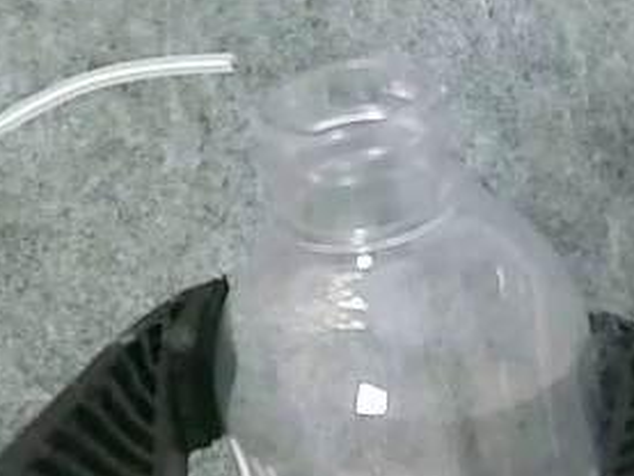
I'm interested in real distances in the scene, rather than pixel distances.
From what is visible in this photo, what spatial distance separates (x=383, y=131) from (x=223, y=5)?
91 millimetres

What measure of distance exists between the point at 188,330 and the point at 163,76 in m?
0.095

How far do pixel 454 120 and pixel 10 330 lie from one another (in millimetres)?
96

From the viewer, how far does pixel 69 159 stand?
0.205 metres

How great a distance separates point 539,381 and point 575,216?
9.7 centimetres

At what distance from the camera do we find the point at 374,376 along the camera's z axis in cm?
12.7

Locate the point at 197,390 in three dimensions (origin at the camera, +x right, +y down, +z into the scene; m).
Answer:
(-0.014, 0.018, 0.124)

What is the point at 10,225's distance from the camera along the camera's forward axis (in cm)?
20.2

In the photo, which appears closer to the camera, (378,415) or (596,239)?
(378,415)

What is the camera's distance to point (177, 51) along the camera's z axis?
0.210 meters

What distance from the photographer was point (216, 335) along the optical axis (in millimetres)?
131

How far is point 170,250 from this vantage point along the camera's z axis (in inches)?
8.08

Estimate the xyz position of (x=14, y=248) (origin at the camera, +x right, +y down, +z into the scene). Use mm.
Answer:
(-57, 2, 202)

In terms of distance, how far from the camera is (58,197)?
204mm

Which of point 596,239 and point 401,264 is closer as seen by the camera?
point 401,264

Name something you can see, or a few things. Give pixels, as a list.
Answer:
- clear open-necked bottle (387, 351)

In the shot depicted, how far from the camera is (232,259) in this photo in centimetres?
20.6

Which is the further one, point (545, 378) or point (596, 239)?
point (596, 239)
